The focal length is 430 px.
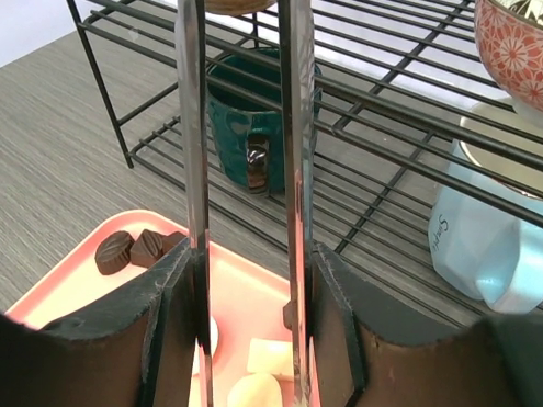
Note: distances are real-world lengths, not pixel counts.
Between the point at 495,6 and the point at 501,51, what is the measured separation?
0.018 metres

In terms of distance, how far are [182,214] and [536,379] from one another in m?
0.343

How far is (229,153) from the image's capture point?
333mm

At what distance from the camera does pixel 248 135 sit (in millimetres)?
295

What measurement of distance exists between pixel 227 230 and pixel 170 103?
0.193 meters

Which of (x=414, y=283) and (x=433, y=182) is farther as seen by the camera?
(x=433, y=182)

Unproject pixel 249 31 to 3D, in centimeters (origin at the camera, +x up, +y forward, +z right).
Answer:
(22.7, 56.3, -2.9)

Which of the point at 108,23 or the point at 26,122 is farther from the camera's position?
the point at 108,23

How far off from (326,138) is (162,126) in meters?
0.160

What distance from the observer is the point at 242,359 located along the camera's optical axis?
10.84 inches

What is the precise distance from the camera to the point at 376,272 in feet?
1.026

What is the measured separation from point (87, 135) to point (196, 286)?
0.372 metres

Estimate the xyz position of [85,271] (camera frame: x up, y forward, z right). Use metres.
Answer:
(-0.052, 0.325, -0.143)

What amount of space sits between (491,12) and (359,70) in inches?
12.51

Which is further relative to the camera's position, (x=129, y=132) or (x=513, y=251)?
(x=129, y=132)

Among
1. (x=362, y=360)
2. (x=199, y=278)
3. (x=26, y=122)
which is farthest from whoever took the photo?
(x=26, y=122)

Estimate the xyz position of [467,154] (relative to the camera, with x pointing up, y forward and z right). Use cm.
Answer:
(2.5, 21.9, 10.0)

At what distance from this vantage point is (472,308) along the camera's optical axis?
28.7 centimetres

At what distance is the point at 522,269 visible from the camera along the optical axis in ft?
0.622

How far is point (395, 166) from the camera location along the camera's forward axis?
1.265 feet

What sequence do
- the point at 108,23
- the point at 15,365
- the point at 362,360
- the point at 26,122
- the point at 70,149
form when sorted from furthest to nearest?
1. the point at 108,23
2. the point at 26,122
3. the point at 70,149
4. the point at 362,360
5. the point at 15,365

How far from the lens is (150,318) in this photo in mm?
81

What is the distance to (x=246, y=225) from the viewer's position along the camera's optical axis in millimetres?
346
